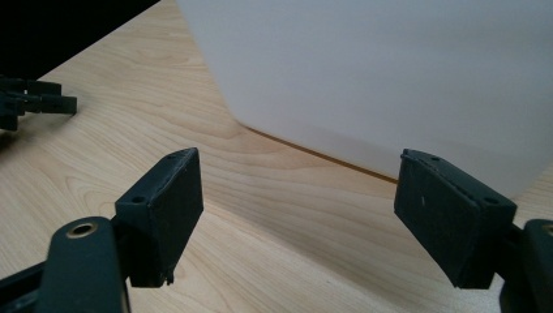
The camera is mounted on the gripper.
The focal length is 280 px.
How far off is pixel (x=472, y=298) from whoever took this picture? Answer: 15.2 cm
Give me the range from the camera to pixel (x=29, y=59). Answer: 58.5 cm
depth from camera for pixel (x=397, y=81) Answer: 13.6 cm
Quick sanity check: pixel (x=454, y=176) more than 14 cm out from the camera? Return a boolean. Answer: False
